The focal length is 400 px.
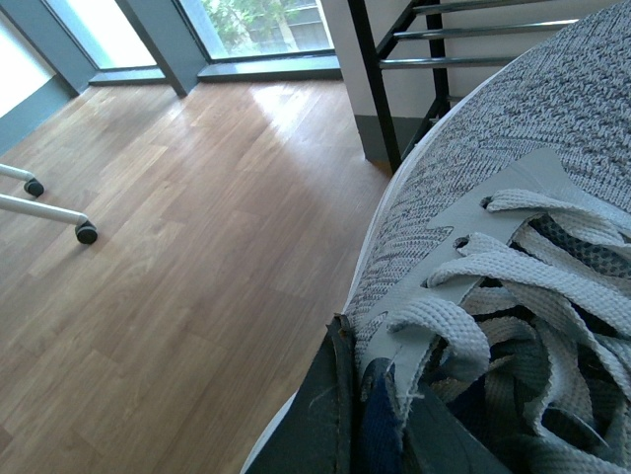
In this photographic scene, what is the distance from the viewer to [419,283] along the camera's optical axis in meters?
0.09

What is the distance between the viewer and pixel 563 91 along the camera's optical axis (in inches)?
4.11

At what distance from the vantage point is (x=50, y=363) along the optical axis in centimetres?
84.9

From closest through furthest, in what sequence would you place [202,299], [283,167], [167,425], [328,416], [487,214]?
[328,416] → [487,214] → [167,425] → [202,299] → [283,167]

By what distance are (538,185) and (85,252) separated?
121.6 centimetres

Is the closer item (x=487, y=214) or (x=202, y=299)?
(x=487, y=214)

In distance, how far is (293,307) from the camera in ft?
2.36

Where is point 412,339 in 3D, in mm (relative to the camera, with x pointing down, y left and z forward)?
(19, -19, 78)

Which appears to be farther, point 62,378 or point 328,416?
point 62,378

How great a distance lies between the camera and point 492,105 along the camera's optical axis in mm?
113

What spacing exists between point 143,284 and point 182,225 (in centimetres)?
18.6

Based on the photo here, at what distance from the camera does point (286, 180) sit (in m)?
1.00

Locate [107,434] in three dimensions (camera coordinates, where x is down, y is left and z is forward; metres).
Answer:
(0.334, 0.361, 0.680)

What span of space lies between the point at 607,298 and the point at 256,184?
3.247 ft

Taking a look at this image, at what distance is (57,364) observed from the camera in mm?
839

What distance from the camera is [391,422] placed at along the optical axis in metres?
0.07

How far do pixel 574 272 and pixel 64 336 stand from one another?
3.432 feet
